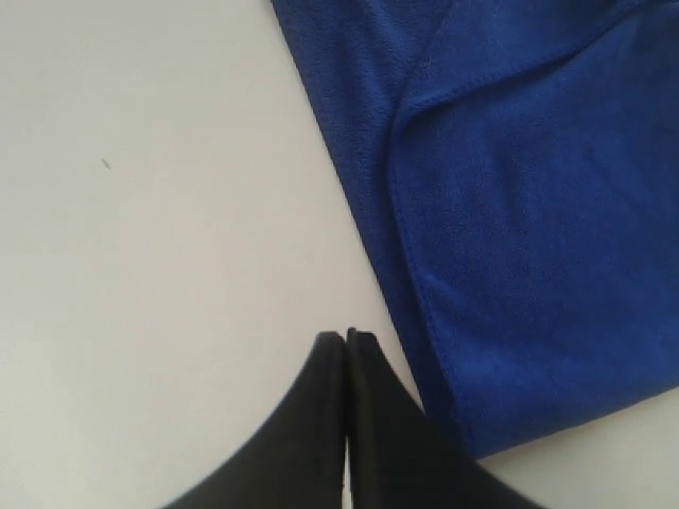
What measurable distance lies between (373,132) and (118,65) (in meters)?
0.128

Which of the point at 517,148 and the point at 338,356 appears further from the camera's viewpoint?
the point at 517,148

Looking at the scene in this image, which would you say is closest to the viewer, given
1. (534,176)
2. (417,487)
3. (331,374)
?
(417,487)

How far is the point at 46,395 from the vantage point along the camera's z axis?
22.5 cm

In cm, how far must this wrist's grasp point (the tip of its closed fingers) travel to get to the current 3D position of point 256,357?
13.1

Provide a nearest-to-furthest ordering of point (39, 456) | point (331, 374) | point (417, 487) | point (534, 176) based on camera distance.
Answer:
point (417, 487), point (331, 374), point (39, 456), point (534, 176)

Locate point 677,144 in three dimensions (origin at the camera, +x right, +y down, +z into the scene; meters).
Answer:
(0.183, -0.047, 0.285)

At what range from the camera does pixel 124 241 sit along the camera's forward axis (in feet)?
0.790

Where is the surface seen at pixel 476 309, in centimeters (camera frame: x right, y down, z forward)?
(6.6, 3.7, 25.0)

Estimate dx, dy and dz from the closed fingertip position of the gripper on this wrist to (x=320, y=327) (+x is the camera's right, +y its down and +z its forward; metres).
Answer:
(-0.010, 0.013, 0.126)

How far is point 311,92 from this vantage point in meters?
0.261

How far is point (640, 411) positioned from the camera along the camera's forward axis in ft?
0.867

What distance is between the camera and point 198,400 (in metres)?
0.235

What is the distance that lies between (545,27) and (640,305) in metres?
0.155

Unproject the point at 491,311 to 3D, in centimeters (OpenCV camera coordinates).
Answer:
(7.4, 3.8, 25.1)

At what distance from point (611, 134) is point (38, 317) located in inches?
11.58

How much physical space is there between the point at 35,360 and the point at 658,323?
0.962ft

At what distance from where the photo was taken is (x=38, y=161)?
240mm

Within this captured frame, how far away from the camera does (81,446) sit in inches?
8.79

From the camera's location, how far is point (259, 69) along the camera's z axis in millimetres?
264

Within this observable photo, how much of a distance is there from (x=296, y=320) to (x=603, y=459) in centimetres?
16.4

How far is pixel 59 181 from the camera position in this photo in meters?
0.240

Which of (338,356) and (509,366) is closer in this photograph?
(338,356)

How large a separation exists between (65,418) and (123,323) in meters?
0.044

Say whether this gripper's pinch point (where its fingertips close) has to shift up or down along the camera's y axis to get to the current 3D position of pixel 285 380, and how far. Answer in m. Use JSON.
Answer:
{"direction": "down", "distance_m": 0.037}

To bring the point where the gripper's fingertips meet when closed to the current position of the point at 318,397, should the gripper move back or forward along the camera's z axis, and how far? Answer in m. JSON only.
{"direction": "back", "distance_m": 0.033}

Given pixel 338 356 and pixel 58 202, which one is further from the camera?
pixel 58 202
